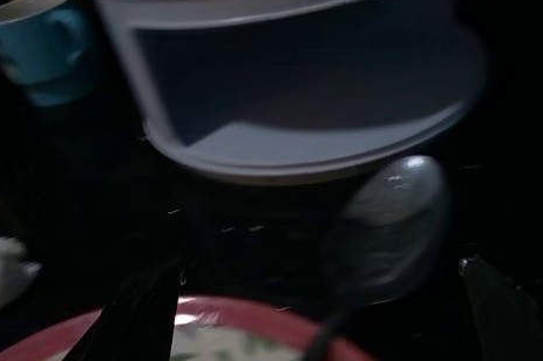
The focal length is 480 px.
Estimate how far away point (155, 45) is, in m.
0.27
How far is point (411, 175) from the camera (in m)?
0.23
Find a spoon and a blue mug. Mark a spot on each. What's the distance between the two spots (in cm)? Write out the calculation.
Spoon: pixel (384, 223), depth ≈ 22.2 cm
Blue mug: pixel (42, 41), depth ≈ 37.6 cm
Gap in the image plane ≈ 27.2 cm
Depth gap = 37.6 - 22.2 = 15.4 cm
Total distance = sqrt(gap in the image plane^2 + depth gap^2) = sqrt(27.2^2 + 15.4^2) = 31.3 cm
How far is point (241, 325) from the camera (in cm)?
19.4
